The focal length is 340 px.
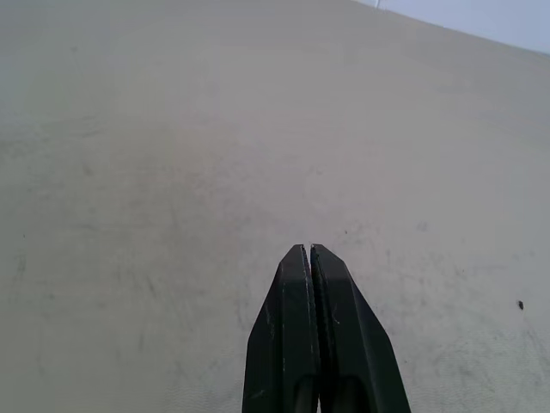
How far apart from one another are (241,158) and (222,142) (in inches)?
0.83

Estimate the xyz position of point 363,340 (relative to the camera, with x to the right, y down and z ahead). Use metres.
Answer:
(0.018, 0.026, 0.065)

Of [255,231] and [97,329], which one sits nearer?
[97,329]

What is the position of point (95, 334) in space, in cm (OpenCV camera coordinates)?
(-6.7, 5.0, 12.7)

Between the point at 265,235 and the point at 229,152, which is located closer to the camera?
the point at 265,235

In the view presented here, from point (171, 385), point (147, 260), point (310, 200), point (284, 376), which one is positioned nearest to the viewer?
point (284, 376)

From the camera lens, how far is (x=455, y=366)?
137mm

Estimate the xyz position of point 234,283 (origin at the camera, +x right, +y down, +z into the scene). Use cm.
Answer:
(-1.7, 3.6, 15.2)

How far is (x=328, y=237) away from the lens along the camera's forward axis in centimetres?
17.9

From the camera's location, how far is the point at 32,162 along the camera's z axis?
0.638 ft

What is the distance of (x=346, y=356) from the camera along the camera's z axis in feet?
0.21

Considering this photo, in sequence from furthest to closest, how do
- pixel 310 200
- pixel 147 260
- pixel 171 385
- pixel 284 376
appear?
pixel 310 200, pixel 147 260, pixel 171 385, pixel 284 376

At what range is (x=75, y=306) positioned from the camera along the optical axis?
0.438ft

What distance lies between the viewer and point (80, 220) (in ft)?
0.55

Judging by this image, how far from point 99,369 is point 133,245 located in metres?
0.06

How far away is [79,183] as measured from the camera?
0.607 ft

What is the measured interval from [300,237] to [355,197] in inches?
1.88

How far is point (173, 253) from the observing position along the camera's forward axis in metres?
0.16

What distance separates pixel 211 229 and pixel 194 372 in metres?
0.07

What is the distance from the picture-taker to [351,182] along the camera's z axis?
0.694 ft

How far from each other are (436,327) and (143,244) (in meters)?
0.14

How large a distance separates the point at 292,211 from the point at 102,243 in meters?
0.10
